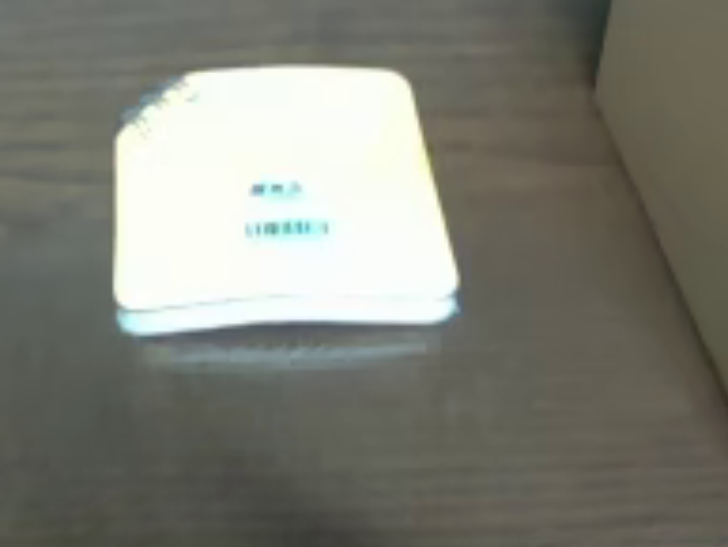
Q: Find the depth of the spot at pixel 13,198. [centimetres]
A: Maybe 32.2 cm.
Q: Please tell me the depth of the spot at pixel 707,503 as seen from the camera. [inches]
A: Its depth is about 10.8 in.
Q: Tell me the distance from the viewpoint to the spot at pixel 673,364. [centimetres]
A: The camera is 29.7 cm from the spot at pixel 673,364.
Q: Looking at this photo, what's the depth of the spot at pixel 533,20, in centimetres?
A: Maybe 38.2 cm.
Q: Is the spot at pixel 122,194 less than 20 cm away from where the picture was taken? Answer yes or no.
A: No.
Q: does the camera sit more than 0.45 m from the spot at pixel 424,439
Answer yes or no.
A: No.
